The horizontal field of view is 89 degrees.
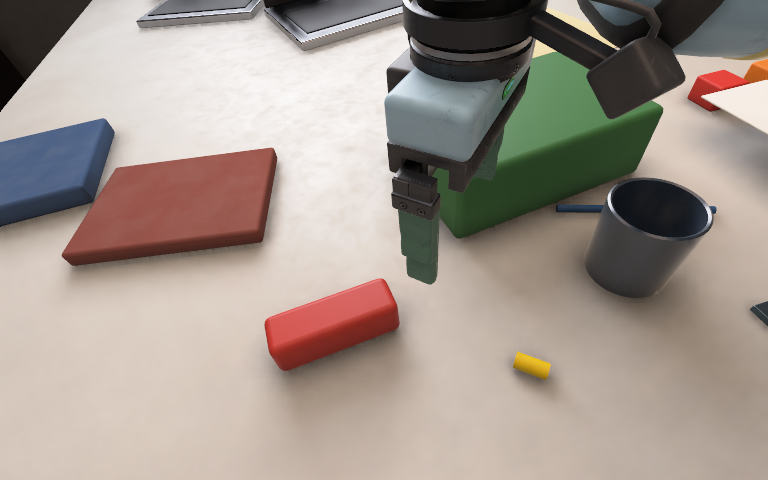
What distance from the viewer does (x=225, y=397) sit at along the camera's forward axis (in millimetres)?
382

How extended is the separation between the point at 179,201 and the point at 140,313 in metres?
0.170

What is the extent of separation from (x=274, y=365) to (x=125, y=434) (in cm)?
14.5

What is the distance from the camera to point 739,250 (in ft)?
1.437

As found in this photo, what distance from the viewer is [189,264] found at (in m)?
0.506

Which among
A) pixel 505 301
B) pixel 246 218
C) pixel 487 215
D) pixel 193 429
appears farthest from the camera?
pixel 246 218

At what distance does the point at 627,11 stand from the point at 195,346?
45.3cm

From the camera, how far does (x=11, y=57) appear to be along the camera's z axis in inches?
97.82

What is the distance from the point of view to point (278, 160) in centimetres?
64.3

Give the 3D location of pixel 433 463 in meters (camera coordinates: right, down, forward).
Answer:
(0.041, 0.186, 0.326)

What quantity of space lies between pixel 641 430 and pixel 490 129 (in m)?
0.292

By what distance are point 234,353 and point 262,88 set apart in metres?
0.611

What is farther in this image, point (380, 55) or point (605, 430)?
point (380, 55)

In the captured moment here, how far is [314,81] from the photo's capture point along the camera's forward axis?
824mm

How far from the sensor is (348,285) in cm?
45.8

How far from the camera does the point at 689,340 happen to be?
0.375 meters

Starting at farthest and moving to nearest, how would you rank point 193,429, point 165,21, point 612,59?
point 165,21 → point 193,429 → point 612,59

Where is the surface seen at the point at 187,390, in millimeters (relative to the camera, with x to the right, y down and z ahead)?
(-196, 150, 391)

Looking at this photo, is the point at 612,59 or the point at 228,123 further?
the point at 228,123

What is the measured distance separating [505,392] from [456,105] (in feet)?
0.918

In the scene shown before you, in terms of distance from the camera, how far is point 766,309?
38.0 cm

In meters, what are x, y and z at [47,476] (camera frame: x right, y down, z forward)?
(-0.300, 0.211, 0.349)

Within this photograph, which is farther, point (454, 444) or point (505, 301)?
point (505, 301)
